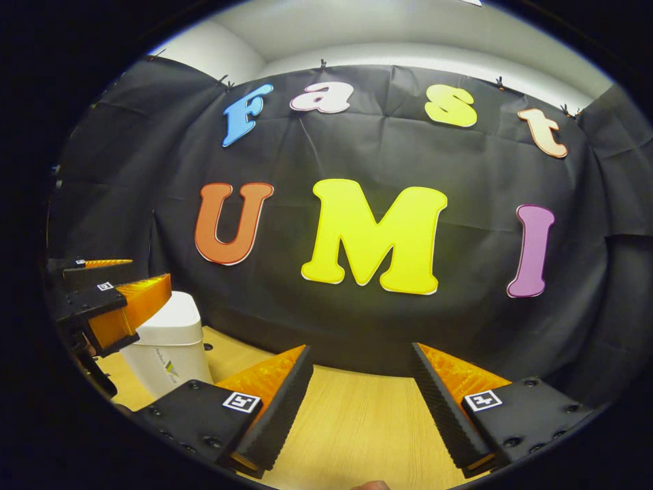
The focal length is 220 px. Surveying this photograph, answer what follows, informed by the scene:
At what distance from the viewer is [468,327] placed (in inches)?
19.18

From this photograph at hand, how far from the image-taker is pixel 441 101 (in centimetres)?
58.0

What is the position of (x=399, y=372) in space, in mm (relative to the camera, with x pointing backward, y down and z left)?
(-560, 471, -219)

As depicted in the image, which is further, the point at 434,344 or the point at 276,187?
the point at 276,187

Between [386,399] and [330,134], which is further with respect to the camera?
[330,134]

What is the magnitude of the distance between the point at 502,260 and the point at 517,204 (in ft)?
0.69

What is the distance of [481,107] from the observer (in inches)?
20.58

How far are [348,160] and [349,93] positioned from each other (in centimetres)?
41.8

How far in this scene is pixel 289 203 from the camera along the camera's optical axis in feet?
2.23

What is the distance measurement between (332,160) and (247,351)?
81.3 centimetres

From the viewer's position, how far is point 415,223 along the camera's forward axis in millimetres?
549

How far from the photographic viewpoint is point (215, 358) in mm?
584

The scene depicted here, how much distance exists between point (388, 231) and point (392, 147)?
1.044 feet

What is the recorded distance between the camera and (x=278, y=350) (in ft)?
2.21

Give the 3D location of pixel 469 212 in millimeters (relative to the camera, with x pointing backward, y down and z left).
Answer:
(-506, -108, -393)

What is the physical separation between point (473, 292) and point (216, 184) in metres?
1.03

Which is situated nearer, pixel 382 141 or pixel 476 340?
pixel 476 340

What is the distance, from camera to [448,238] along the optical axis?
517 mm

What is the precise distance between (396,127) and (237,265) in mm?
764

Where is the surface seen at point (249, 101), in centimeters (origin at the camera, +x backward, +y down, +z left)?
(-89.4, -89.0, 47.1)

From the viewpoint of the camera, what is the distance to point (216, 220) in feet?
2.54
